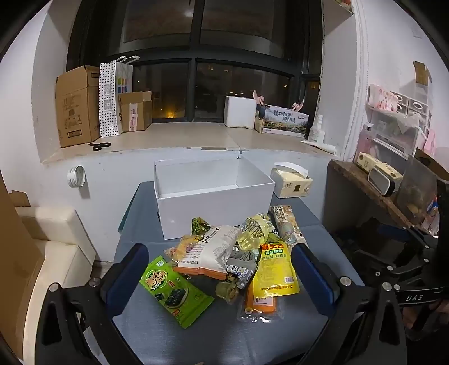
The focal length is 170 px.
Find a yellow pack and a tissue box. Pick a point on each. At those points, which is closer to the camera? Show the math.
Yellow pack: pixel (275, 278), depth: about 28.5 cm
Tissue box: pixel (292, 181), depth: about 54.8 cm
Depths: 28.5 < 54.8
Answer: yellow pack
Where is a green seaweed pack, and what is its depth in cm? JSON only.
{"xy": [184, 301], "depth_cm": 25.6}
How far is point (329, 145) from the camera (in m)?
0.74
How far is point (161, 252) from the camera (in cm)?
35.5
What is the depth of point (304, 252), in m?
0.09
